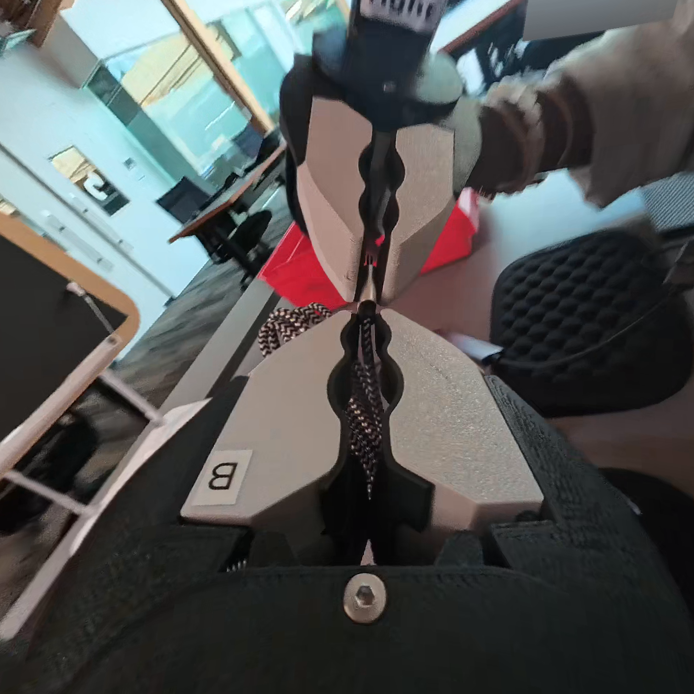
### The black quilted pouch near [586, 322]: less than 0.5m from camera?
yes

### Compute the depth of point [91, 150] in camera coordinates.
about 4.78m

### Work out whether point [151, 83] or point [511, 577] is the more distant one.
point [151, 83]

